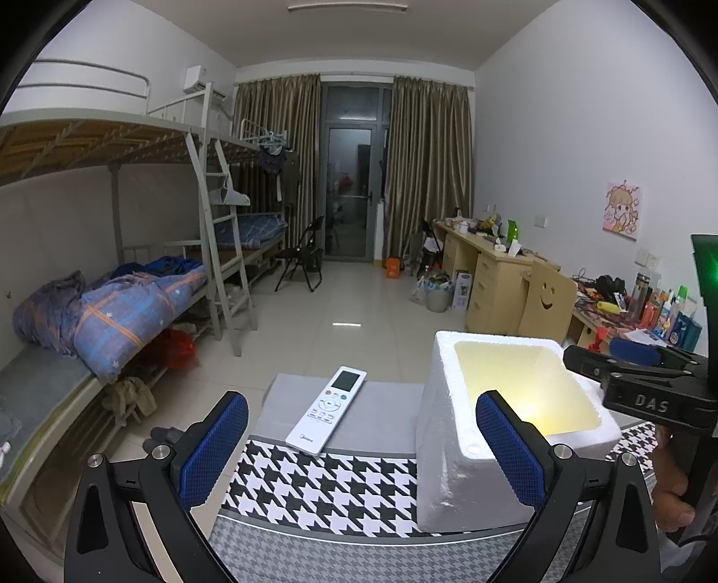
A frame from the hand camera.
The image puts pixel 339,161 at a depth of 11.1 feet.
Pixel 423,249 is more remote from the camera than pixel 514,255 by 4.6 feet.
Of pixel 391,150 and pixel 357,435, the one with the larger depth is pixel 391,150.
